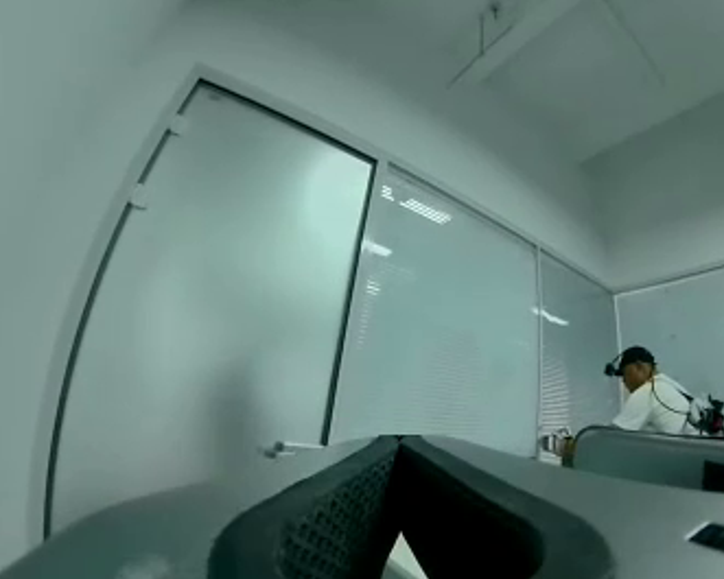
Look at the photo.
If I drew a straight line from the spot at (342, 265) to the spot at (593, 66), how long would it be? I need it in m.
Roughly 2.60 metres.
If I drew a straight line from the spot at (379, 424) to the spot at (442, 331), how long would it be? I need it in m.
Roughly 0.55 metres.
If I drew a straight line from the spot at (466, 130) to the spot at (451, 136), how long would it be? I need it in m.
Roughly 0.20 metres.
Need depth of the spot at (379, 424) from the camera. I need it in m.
Roughly 1.33 metres.
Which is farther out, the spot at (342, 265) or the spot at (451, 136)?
The spot at (451, 136).
